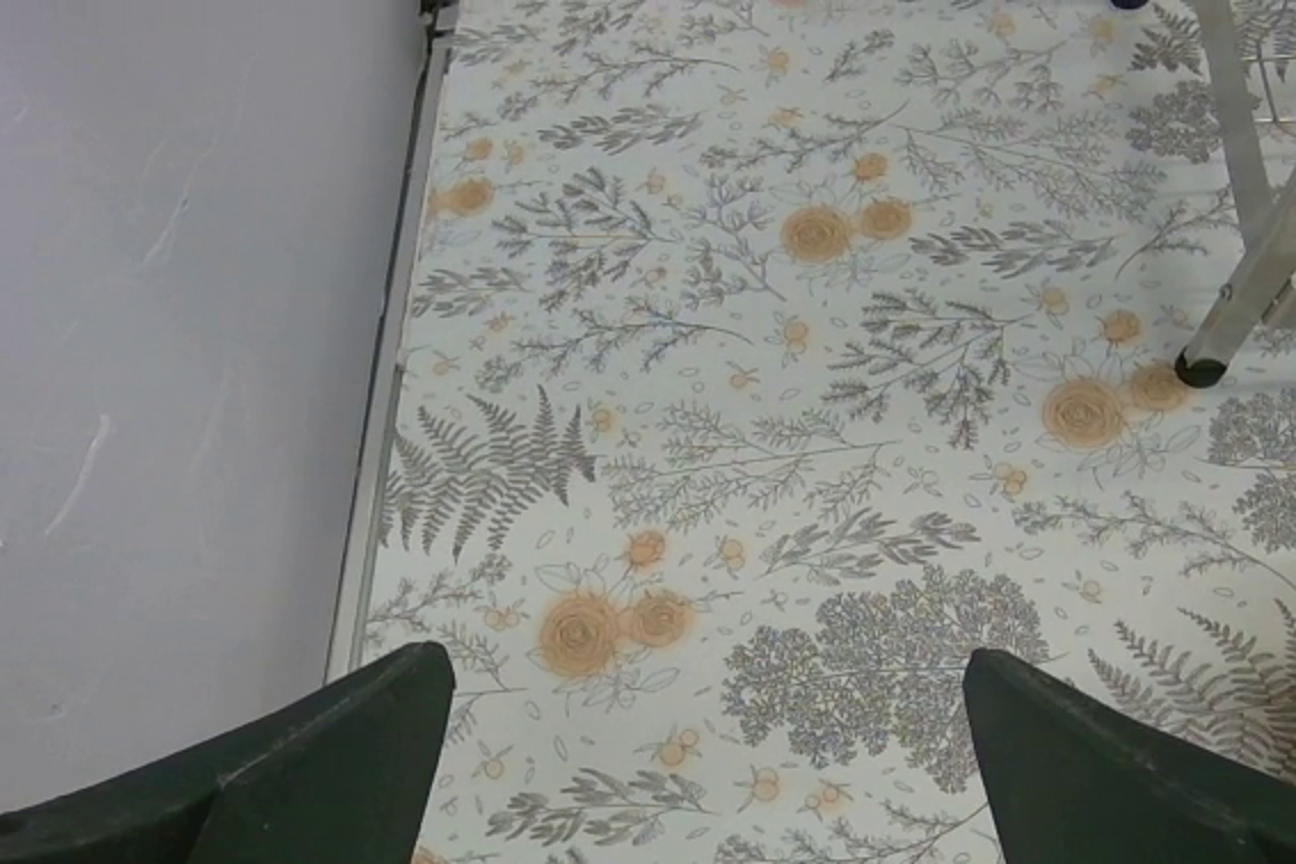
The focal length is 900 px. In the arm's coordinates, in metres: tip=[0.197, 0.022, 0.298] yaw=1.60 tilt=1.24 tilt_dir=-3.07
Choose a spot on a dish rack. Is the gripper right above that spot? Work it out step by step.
Dish rack: at (1283, 284)
Going straight down, the gripper lands at: (790, 813)
Error right in the image: about 0.220 m
Error up in the image: about 0.209 m
Image right, in the arm's axes = (cos(yaw), sin(yaw)) = (cos(1.60), sin(1.60)) = (-0.029, 1.000)
Image up, in the arm's axes = (-sin(yaw), cos(yaw)) = (-1.000, -0.029)
Move = error right * image right + error up * image up = 0.220 * (-0.029, 1.000) + 0.209 * (-1.000, -0.029) = (-0.215, 0.214) m
New position = tip + move = (0.197, 0.022) + (-0.215, 0.214) = (-0.018, 0.236) m
Length of the move = sqrt((-0.215)^2 + 0.214^2) = 0.303 m
Lined up (within 0.02 m)? 0.303 >= 0.02, so no
